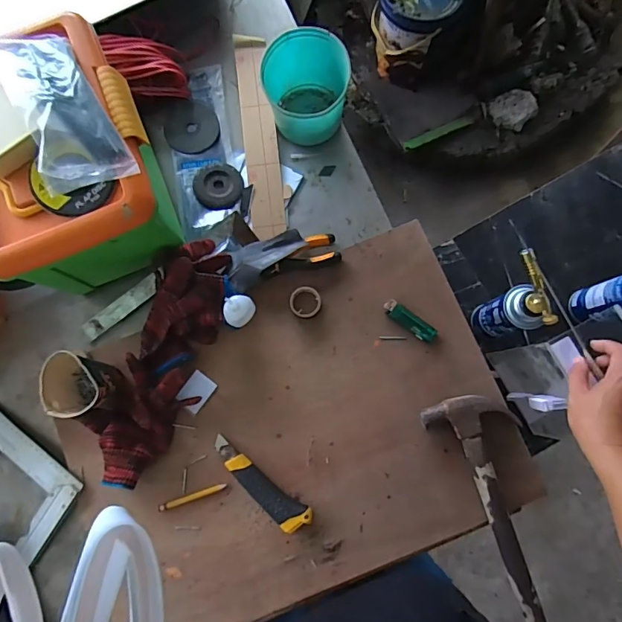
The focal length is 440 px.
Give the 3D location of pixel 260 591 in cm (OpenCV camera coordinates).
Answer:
(-6.7, 37.0, 58.3)

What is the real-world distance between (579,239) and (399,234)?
41.2 cm

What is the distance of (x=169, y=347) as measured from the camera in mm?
612

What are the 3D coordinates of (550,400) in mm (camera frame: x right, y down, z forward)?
(331, 124, 610)

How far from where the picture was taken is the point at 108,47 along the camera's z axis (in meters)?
0.665

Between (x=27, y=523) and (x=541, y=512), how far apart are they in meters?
1.253

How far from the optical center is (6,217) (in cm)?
51.6

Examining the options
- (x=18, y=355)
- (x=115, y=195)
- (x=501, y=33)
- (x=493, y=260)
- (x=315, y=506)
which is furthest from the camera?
(x=501, y=33)

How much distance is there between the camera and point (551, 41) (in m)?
1.356

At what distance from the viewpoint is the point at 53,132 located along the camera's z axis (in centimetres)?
48.4

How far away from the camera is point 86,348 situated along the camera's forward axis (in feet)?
2.146

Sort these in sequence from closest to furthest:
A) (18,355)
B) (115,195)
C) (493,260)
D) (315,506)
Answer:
(115,195) < (315,506) < (18,355) < (493,260)

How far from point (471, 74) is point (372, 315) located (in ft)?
3.572

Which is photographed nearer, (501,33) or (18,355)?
(18,355)

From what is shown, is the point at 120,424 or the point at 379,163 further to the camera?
the point at 379,163

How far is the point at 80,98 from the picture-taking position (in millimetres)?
495

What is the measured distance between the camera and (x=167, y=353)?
24.11 inches

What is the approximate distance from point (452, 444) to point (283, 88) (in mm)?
588

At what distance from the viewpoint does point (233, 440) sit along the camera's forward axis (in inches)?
24.26

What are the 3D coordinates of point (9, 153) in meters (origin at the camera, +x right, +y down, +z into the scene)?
(-0.333, -0.174, 0.489)

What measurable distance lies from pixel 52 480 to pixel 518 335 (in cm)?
78.8

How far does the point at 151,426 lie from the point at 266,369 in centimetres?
17.1

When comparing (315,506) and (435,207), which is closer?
(315,506)
